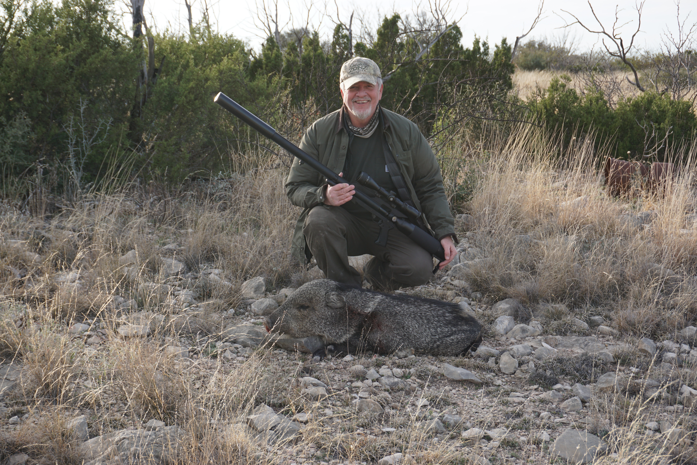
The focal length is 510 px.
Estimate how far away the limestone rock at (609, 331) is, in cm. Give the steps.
Endpoints: (597, 328), (619, 334)
Physical size ≈ 15.8 cm
Size in pixels = √((619 - 597)² + (334 - 328)²) = 23 px
Depth = focal length × physical size / size in pixels = 510 × 15.8 / 23 = 350.3 cm
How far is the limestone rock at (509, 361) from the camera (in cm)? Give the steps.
Endpoints: (507, 351), (507, 374)
Physical size ≈ 13.7 cm
Size in pixels = 374 - 351 = 23 px
Depth = focal length × physical size / size in pixels = 510 × 13.7 / 23 = 303.8 cm
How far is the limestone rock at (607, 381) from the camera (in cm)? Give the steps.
Endpoints: (595, 385), (619, 385)
Physical size ≈ 13.4 cm
Size in pixels = 619 - 595 = 24 px
Depth = focal length × physical size / size in pixels = 510 × 13.4 / 24 = 284.8 cm
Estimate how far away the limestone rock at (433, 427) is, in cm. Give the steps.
Endpoints: (417, 427), (444, 427)
Physical size ≈ 12.8 cm
Size in pixels = 444 - 417 = 27 px
Depth = focal length × physical size / size in pixels = 510 × 12.8 / 27 = 241.8 cm
